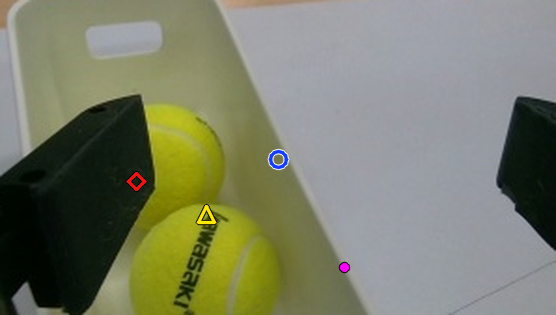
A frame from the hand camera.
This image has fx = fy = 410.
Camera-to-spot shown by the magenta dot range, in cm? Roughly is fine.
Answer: 14
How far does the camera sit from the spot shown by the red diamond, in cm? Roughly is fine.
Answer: 9
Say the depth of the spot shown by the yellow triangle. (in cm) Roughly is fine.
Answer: 18
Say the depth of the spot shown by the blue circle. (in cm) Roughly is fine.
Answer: 17
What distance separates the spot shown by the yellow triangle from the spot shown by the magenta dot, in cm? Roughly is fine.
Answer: 7
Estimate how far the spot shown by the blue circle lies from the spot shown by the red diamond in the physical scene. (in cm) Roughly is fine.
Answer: 9
